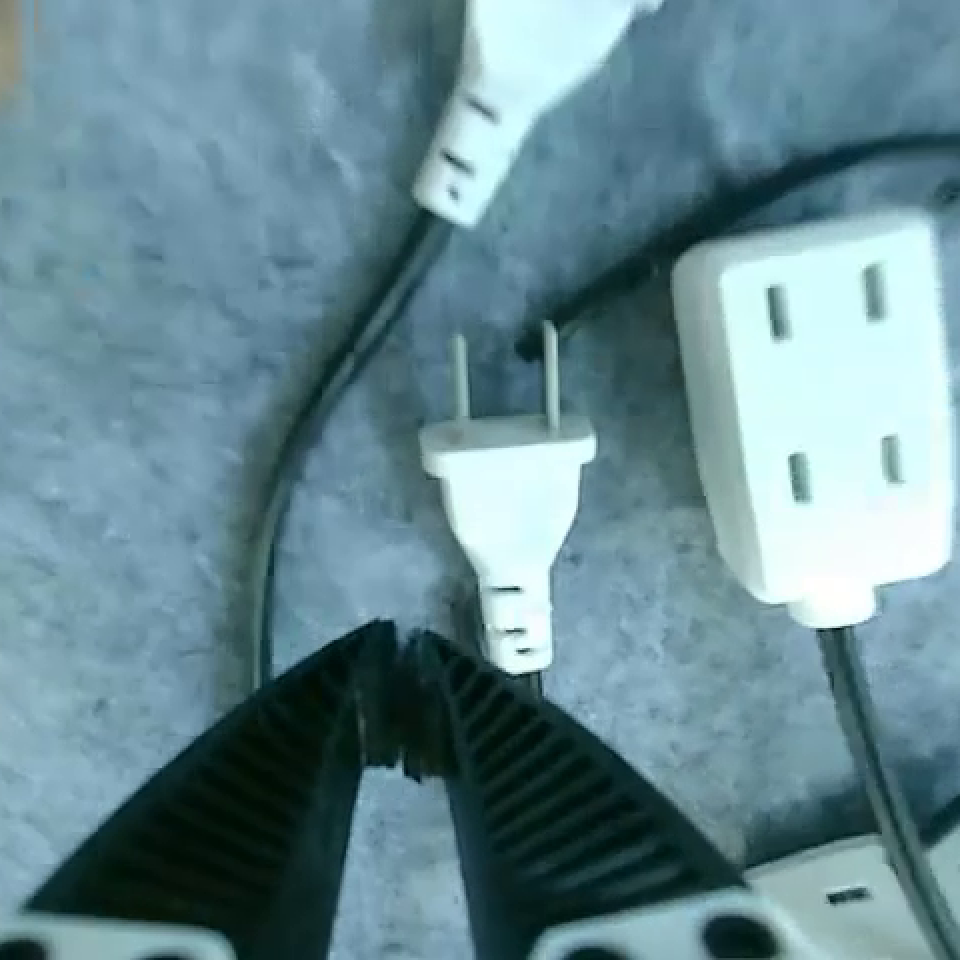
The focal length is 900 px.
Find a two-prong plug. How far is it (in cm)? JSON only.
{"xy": [505, 491], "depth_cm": 12.6}
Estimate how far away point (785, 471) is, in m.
0.117
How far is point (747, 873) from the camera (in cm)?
16.1
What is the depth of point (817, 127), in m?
0.120
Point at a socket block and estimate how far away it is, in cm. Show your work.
Pixel: (821, 411)
Edges: (797, 227), (856, 623)
Apparent span = √((856 − 797)² + (623 − 227)²) = 400 px
True span ≈ 5.5 cm
Distance = focal length × true span / apparent span = 900 × 5.5 / 400 = 12.4 cm
